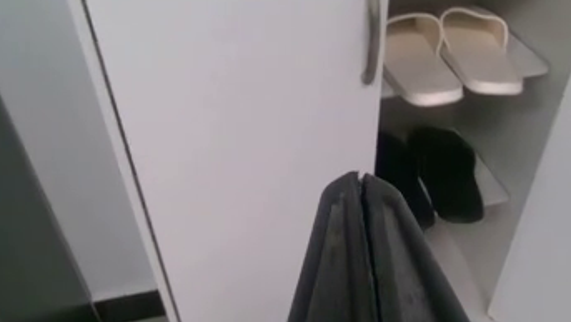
**Question:** Please verify whether the lens is less than 40 centimetres from the point at <506, 120>.
**Answer:** no

**Question:** From this vantage point, how far off is the point at <127, 127>? No need to be exact.
**Answer:** 51 centimetres

**Question:** Guess how far the point at <528, 39> is from the lens. No need to be exact.
**Answer:** 69 centimetres

**Question:** Could you estimate how far the point at <453, 186> is from the camera? No need to be exact.
**Answer:** 78 centimetres

